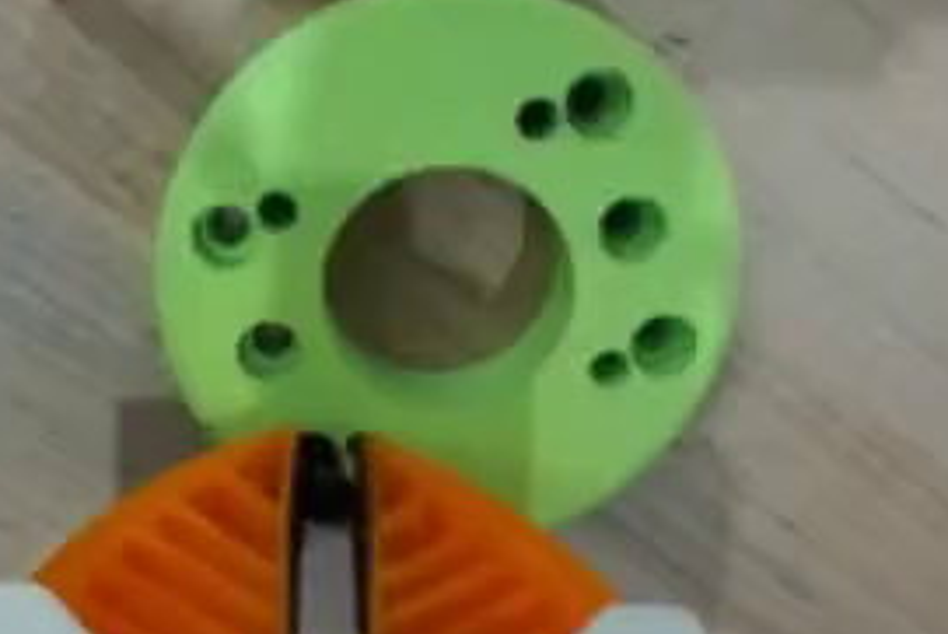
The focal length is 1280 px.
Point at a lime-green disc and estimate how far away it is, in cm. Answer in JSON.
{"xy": [449, 75], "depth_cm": 18.5}
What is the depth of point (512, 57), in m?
0.184
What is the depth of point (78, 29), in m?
0.202
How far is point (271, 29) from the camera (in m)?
0.202
